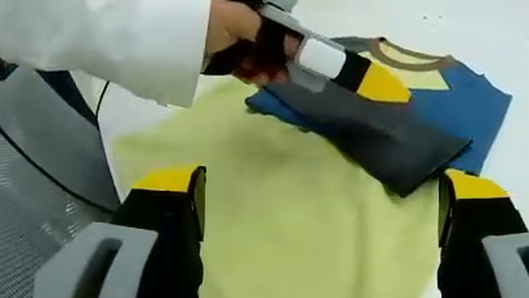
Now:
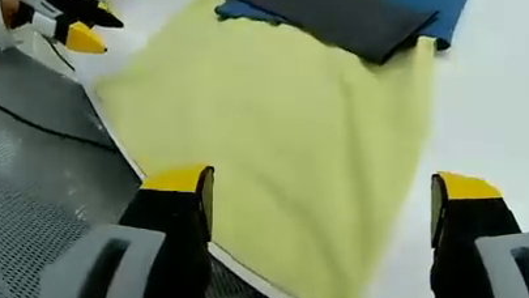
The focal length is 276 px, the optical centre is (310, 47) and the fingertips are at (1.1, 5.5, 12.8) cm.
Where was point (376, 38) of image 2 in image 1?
[404, 167]
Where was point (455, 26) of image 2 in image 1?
[486, 155]
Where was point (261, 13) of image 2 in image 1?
[291, 115]
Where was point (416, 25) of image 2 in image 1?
[446, 157]
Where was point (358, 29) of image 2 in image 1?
[387, 152]
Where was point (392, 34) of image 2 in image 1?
[421, 164]
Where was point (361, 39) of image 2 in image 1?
[388, 166]
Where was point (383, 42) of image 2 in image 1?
[410, 172]
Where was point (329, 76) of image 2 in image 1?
[349, 202]
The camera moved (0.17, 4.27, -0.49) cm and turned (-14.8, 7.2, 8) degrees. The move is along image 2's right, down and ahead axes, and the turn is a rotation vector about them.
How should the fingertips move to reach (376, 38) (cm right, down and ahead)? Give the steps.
In image 1: (404, 167)
Lens distortion: too large to triangulate
Depth ≈ 25.1 cm
Right of the camera = (x - centre x) × depth / focal length = (376 - 310) × 25.1 / 276 = 6.0 cm
Down from the camera = (y - centre y) × depth / focal length = (38 - 47) × 25.1 / 276 = -0.8 cm
From the fingertips = (right, down, depth) - fingertips = (6.0, -0.8, 25.1) - (1.1, 5.5, 12.8) = (4.9, -6.3, 12.3) cm
If I closed now, would that point be between the fingertips? no
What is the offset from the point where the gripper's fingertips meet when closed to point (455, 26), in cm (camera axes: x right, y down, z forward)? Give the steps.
In image 1: (486, 155)
Lens distortion: too large to triangulate
Depth ≈ 24.5 cm
Right of the camera ≈ 14.2 cm
Down from the camera ≈ -2.1 cm
From the fingertips = (right, down, depth) - fingertips = (14.2, -2.1, 24.5) - (1.1, 5.5, 12.8) = (13.1, -7.6, 11.7) cm
If I closed now, would that point be between the fingertips? no
